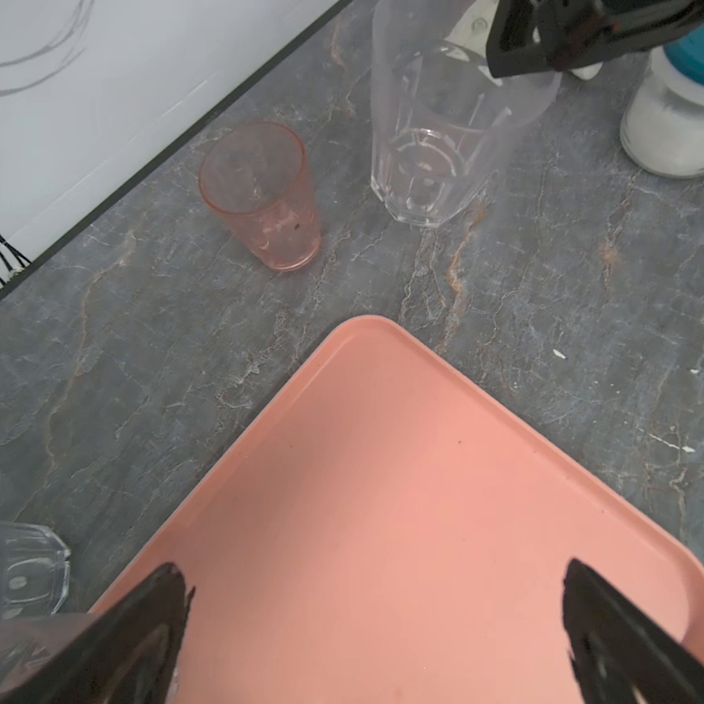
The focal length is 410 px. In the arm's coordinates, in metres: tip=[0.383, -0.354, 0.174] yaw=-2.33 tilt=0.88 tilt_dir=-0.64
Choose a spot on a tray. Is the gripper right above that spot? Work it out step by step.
Tray: pixel (373, 541)
Going straight down, the gripper lands at: (410, 555)
Error right in the image: about -0.022 m
Error up in the image: about 0.007 m
Image right, in the arm's axes = (cos(yaw), sin(yaw)) = (cos(-2.33), sin(-2.33)) = (-0.688, -0.725)
Image up, in the arm's axes = (-sin(yaw), cos(yaw)) = (0.725, -0.688)
Move = error right * image right + error up * image up = -0.022 * (-0.688, -0.725) + 0.007 * (0.725, -0.688) = (0.020, 0.011) m
Goal = tip + move = (0.383, -0.354) + (0.020, 0.011) = (0.403, -0.343) m
Length of the move = sqrt(0.020^2 + 0.011^2) = 0.023 m
Lined up (within 0.02 m)? 0.023 >= 0.02, so no
